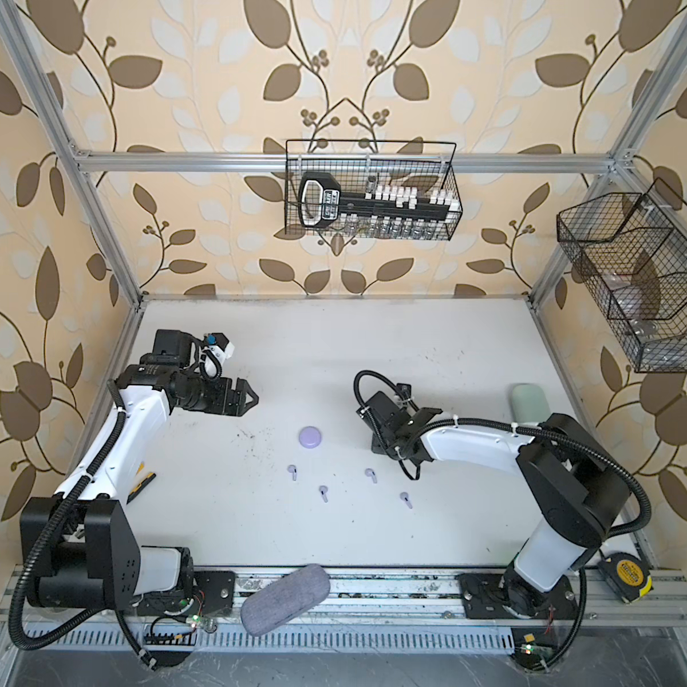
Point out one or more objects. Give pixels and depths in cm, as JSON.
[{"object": "purple round charging case", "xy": [310, 437], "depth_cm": 94.1}, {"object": "yellow tape measure", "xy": [631, 577], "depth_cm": 74.3}, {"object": "yellow black utility knife", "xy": [152, 475], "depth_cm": 89.2}, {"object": "black socket holder rail", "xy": [323, 202], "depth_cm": 84.9}, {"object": "grey felt glasses case", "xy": [303, 588], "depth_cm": 72.8}]
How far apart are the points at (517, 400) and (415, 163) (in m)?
0.585
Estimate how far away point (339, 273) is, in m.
1.200
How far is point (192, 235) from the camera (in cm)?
110.4
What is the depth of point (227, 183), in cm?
98.7
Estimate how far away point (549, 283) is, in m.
1.194
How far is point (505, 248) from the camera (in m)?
1.128
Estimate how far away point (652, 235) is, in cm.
80.3
